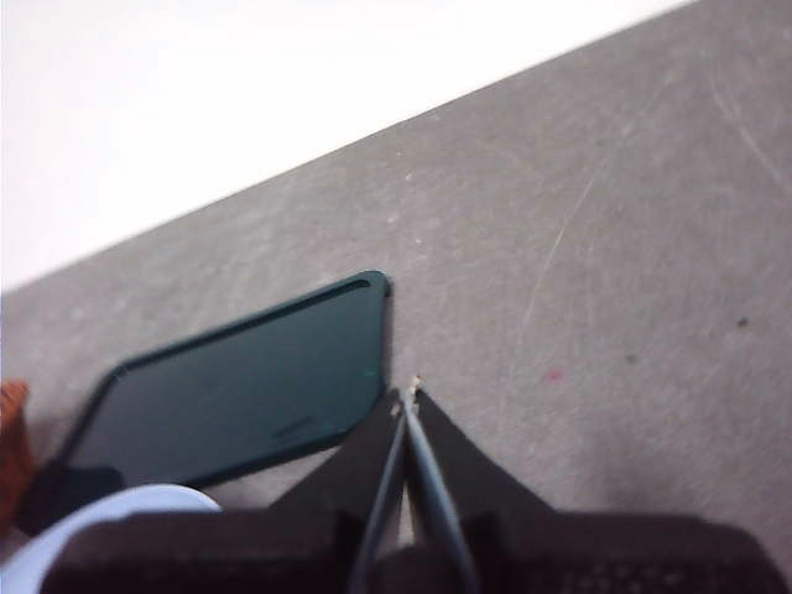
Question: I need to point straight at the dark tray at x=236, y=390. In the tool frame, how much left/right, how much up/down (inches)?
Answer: 4.6 inches to the left, 5.0 inches down

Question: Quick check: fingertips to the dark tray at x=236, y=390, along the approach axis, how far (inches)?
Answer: about 9.0 inches

